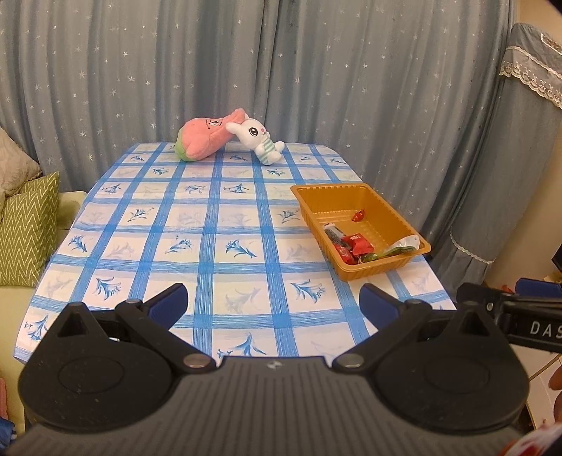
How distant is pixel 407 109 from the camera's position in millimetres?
1038

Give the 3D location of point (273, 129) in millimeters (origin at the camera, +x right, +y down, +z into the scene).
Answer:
(-3, -366, 996)

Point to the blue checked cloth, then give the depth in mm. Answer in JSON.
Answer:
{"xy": [211, 228], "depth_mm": 534}

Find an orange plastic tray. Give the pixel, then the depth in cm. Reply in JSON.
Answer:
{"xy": [418, 246], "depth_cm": 41.2}

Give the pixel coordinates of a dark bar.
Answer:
(334,233)

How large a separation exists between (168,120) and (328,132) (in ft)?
2.176

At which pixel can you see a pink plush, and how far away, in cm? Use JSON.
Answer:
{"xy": [204, 139], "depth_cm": 72.2}

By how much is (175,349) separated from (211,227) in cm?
48.2

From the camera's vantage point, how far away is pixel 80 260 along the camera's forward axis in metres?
0.405

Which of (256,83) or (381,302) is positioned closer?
(381,302)

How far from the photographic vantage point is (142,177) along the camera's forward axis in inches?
26.67

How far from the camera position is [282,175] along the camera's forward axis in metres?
0.757

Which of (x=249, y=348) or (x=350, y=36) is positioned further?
(x=350, y=36)

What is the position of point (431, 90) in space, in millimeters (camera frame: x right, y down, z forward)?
(737, -617, 956)

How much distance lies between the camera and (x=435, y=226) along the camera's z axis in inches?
55.44

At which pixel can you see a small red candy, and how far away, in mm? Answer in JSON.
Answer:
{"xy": [359, 214], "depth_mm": 595}

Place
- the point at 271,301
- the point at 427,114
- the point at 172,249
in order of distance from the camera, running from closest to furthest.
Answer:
the point at 271,301 < the point at 172,249 < the point at 427,114

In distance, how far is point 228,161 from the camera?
2.636 feet

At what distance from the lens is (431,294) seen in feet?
1.390

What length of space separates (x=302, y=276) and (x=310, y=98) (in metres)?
0.792

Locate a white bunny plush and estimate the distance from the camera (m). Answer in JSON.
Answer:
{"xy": [260, 139], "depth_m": 0.748}

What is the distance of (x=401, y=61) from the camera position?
0.892 meters

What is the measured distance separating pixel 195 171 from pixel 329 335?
1.906 feet
